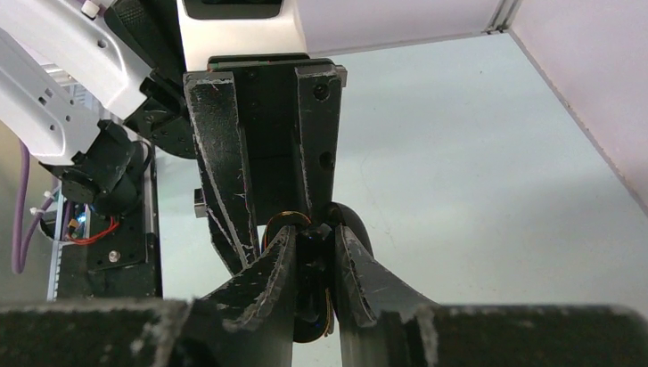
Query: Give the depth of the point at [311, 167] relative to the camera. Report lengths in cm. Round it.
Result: 18 centimeters
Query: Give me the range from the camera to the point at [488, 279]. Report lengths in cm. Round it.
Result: 51 centimeters
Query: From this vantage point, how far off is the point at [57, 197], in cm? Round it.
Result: 53 centimeters
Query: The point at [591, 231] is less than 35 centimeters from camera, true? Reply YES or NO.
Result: NO
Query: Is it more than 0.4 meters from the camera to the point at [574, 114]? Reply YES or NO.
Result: YES
